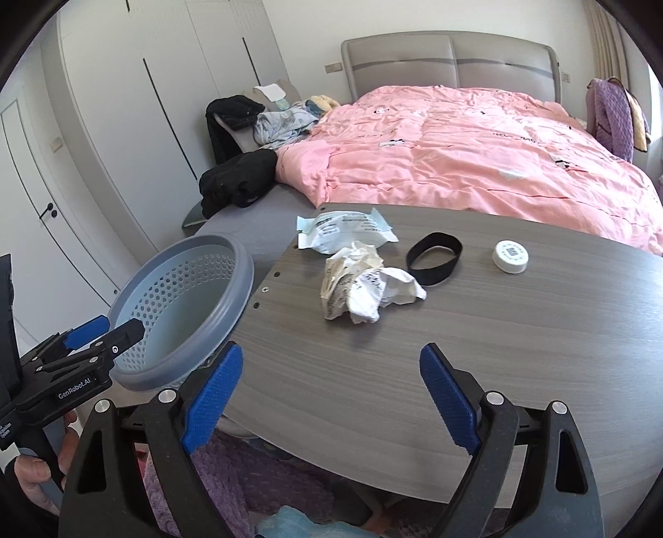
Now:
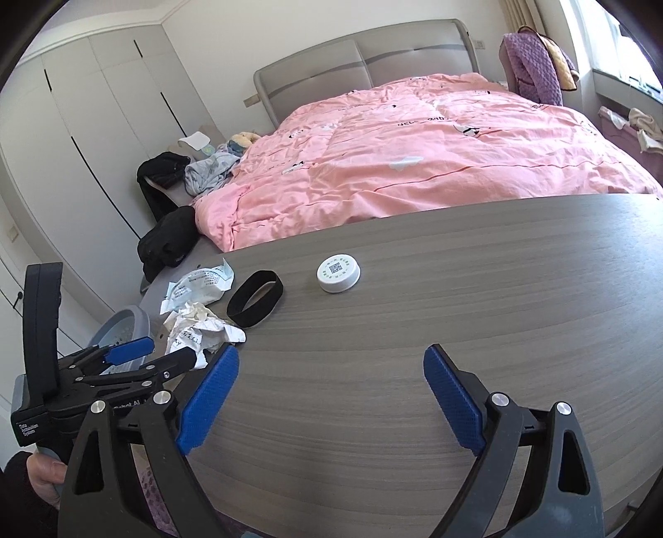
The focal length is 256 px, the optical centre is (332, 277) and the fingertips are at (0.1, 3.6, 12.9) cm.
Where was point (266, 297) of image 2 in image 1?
[454, 260]
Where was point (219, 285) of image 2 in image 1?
[382, 234]
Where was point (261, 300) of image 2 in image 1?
[447, 263]
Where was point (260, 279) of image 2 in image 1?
[435, 240]
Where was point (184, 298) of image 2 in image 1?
[332, 237]
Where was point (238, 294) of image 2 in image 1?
[414, 249]
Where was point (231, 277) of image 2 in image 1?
[388, 229]
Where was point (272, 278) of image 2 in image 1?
[446, 243]
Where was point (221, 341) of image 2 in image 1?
[400, 294]
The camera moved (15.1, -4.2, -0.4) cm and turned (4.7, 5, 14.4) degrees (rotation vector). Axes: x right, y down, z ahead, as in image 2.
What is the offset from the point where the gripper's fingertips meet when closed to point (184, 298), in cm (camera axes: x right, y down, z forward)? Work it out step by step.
Same point in image 1: (332, 237)
Lens distortion: too large to triangulate
Depth ≈ 27.8 cm
Right of the camera ≈ -18.3 cm
Down from the camera ≈ 2.6 cm
From the fingertips = (right, down, depth) - fingertips = (-18.3, 2.6, 27.8) - (0.1, 3.6, 12.9) = (-18.4, -1.0, 14.9) cm
If I closed now, would that point be between the fingertips? no
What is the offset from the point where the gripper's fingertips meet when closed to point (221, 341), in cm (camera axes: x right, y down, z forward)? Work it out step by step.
Same point in image 1: (400, 294)
Lens distortion: too large to triangulate
Depth ≈ 22.3 cm
Right of the camera ≈ -10.6 cm
Down from the camera ≈ 6.2 cm
From the fingertips = (right, down, depth) - fingertips = (-10.6, 6.2, 22.3) - (0.1, 3.6, 12.9) = (-10.7, 2.6, 9.4) cm
If I closed now, would that point be between the fingertips? no
